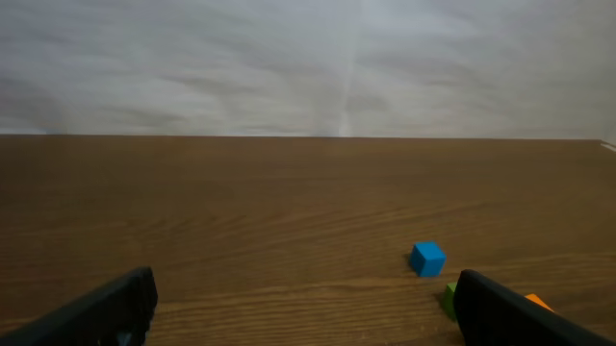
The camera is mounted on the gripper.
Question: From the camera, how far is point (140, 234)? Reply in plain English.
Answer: Its depth is about 361 mm.

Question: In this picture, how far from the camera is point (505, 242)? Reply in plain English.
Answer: 420 mm from the camera.

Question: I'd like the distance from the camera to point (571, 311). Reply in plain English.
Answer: I'd estimate 325 mm.

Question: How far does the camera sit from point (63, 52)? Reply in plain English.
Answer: About 503 mm from the camera.

